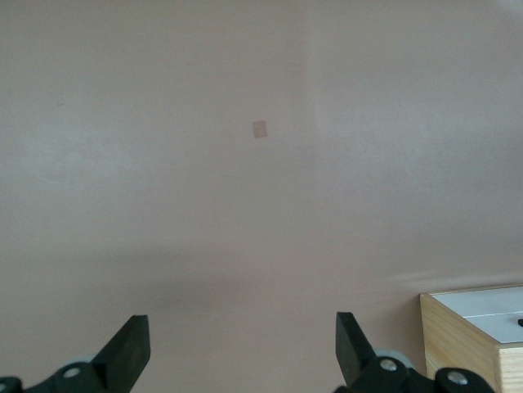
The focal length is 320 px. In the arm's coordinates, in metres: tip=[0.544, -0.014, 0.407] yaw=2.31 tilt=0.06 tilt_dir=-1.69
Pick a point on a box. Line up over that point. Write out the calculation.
Box: at (458, 336)
Where the gripper would land: (267, 223)
Offset right in the picture: about 0.277 m
Offset up in the picture: about -0.155 m
Picture right, in the arm's axes = (cos(yaw), sin(yaw)) = (cos(2.31), sin(2.31)) = (-0.674, 0.739)
Picture up, in the arm's axes = (-sin(yaw), cos(yaw)) = (-0.739, -0.674)
Move = offset right * picture right + offset up * picture up = 0.277 * (-0.674, 0.739) + (-0.155) * (-0.739, -0.674) = (-0.072, 0.309) m
Goal = tip + move = (0.544, -0.014) + (-0.072, 0.309) = (0.472, 0.295) m
Distance to move = sqrt((-0.072)^2 + 0.309^2) = 0.317 m
Already lined up (within 0.02 m)? 0.317 >= 0.02, so no
